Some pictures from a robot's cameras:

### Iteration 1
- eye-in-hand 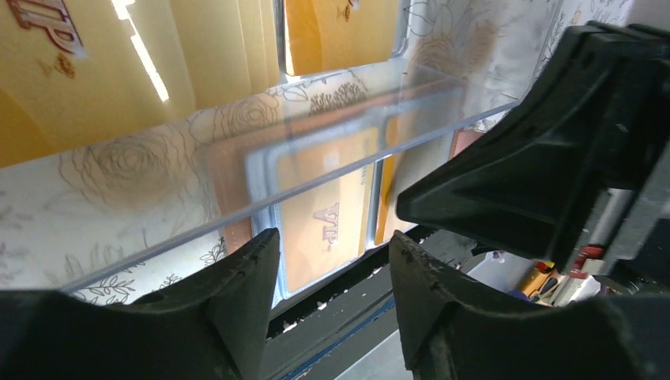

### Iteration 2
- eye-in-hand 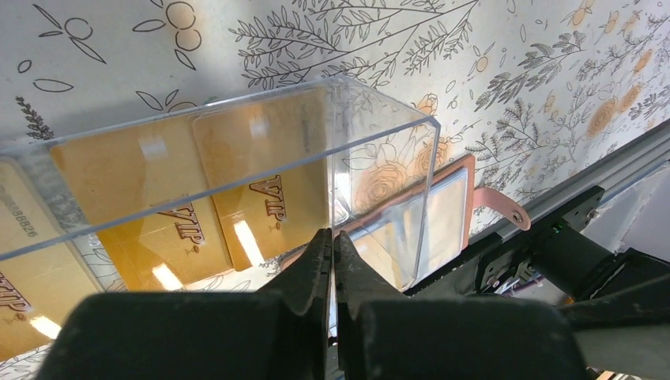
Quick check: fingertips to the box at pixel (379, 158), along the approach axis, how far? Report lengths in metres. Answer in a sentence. In the pointing direction, the distance still to close between the jaws and the box at pixel (379, 158) is 0.066 m.
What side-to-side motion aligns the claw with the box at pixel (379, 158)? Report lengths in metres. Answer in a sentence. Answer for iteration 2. The left/right gap between the gripper fingers and the box at pixel (379, 158) measures 0.028 m to the right.

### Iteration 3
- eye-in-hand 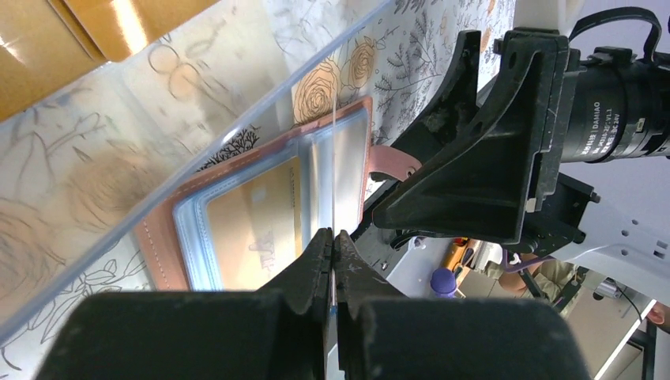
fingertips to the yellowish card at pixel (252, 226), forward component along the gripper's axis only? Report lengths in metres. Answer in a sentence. Looking down the gripper's axis, the fingertips are behind the yellowish card at pixel (252, 226) by 0.015 m.
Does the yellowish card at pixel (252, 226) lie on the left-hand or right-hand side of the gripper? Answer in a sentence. With respect to the fingers, the yellowish card at pixel (252, 226) is located on the left.
